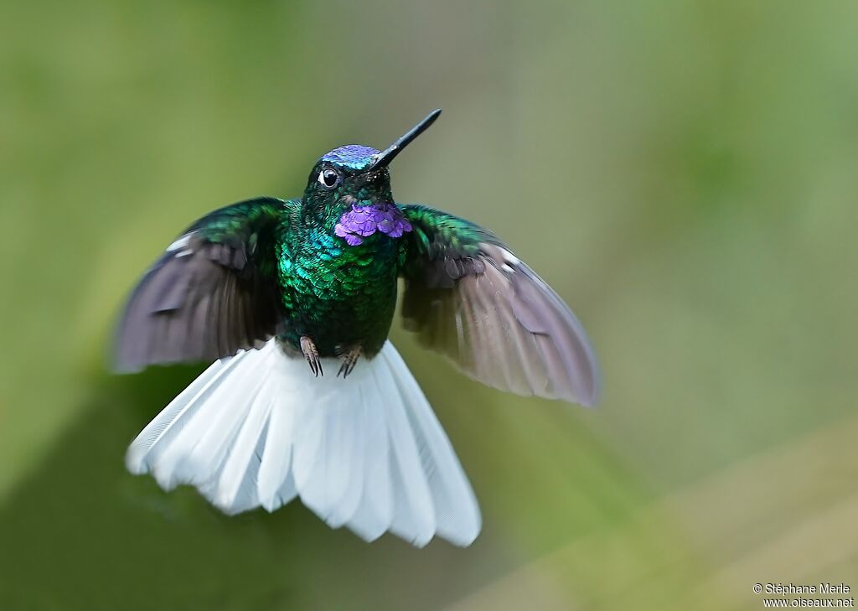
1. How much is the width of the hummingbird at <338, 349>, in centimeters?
9.7
